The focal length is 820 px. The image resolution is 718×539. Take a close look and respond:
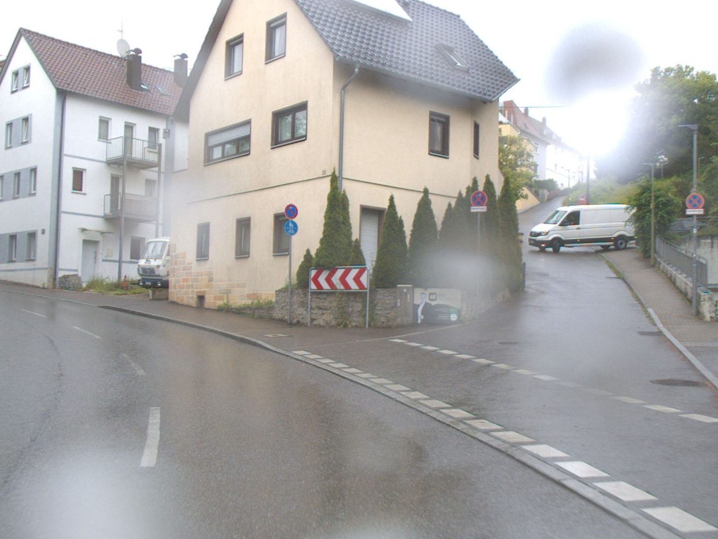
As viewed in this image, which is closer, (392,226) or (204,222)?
(392,226)

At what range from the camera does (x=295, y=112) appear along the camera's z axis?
25115 mm

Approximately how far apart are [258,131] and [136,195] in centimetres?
1463

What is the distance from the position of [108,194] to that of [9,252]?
5.84 meters

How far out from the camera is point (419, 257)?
67.8ft

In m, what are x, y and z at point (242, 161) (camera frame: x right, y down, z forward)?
(-3.87, -3.44, 27.17)

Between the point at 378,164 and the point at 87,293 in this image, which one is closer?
the point at 378,164

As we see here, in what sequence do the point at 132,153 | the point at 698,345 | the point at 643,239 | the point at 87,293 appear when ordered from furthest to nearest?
the point at 132,153 → the point at 643,239 → the point at 87,293 → the point at 698,345

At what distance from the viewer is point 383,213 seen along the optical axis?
24.9 m

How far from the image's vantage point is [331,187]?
77.0 feet

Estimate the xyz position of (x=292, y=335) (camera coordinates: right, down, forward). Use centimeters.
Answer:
(-150, 142, 1845)

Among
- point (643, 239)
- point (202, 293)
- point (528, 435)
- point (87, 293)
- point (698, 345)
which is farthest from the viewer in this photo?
point (643, 239)

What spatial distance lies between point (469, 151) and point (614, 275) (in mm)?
8827

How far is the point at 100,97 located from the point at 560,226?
2400 centimetres

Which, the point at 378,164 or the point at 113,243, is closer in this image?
the point at 378,164

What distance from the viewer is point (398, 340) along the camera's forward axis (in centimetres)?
1720

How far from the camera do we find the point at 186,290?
29769mm

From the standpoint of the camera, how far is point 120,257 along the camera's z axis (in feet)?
131

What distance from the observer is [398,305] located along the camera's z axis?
20748mm

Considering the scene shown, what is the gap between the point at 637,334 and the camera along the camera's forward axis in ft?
57.2

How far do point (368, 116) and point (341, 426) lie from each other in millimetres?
17032

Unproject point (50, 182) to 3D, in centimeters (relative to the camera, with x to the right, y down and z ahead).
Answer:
(-1427, -381, 3785)

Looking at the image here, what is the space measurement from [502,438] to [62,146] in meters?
34.5
